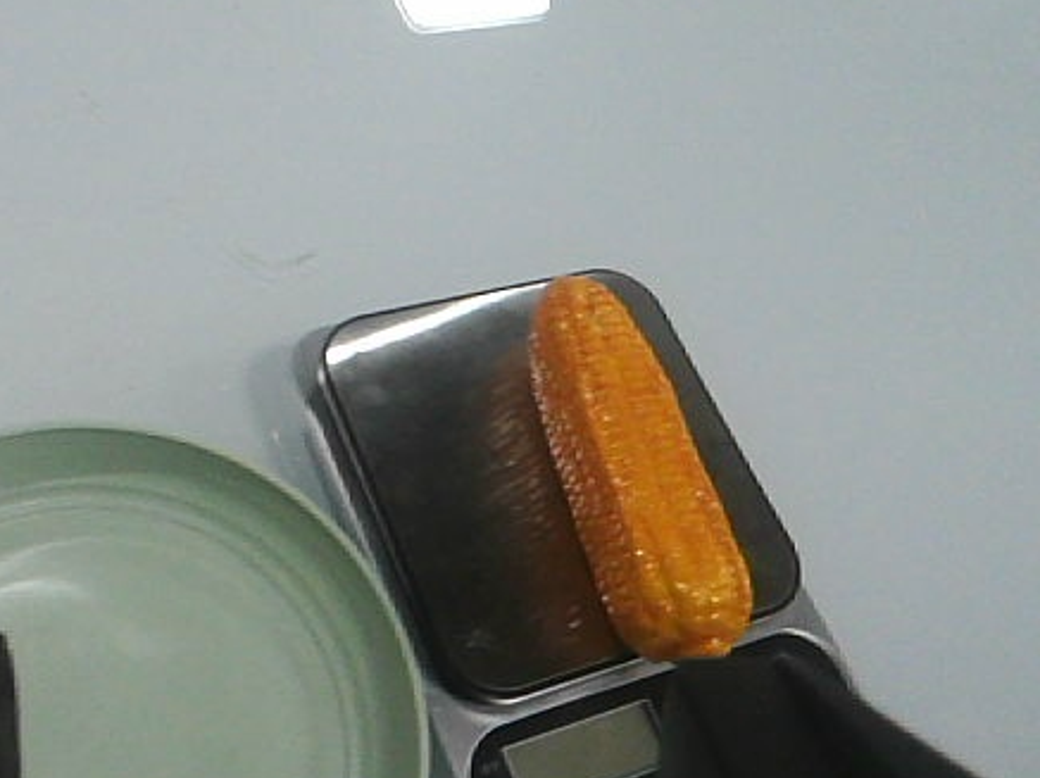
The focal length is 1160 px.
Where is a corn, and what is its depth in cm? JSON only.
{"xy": [650, 517], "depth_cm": 35.2}
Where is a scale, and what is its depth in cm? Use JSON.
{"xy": [429, 434], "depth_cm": 39.2}
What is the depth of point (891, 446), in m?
0.485
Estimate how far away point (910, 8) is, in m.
0.636
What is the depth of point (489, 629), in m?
0.363
